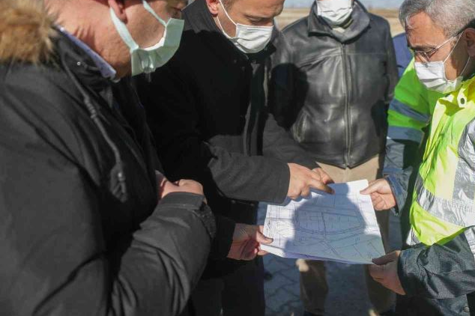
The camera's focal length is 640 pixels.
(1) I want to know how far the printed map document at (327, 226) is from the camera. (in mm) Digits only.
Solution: 1510
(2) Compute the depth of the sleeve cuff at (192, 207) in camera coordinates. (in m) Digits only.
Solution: 1.073
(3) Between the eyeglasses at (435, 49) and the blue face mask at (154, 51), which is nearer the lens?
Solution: blue face mask
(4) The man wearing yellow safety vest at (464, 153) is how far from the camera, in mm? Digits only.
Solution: 1357
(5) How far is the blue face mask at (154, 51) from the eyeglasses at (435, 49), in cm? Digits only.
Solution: 66.1
